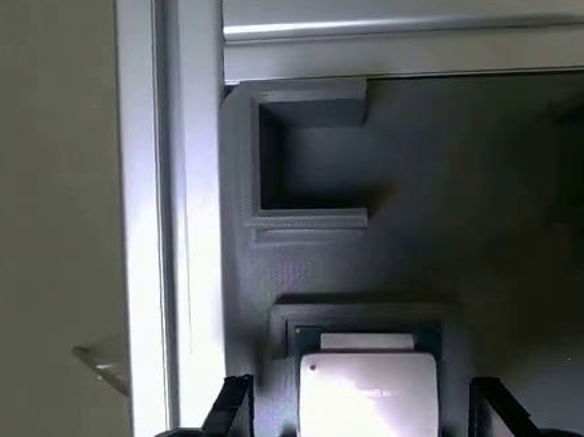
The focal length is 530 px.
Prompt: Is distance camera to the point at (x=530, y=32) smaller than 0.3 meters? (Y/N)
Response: Y

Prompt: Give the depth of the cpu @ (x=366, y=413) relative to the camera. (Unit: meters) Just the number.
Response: 0.153

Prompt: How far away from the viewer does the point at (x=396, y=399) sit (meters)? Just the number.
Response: 0.153

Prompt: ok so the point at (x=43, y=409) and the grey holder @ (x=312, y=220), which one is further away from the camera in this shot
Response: point at (x=43, y=409)

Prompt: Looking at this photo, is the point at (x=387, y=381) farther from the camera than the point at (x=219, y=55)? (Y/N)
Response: N

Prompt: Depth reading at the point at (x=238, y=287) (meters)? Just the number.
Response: 0.175

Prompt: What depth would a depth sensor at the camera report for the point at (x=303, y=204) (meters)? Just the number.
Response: 0.172

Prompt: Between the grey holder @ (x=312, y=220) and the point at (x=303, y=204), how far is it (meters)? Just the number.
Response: 0.030

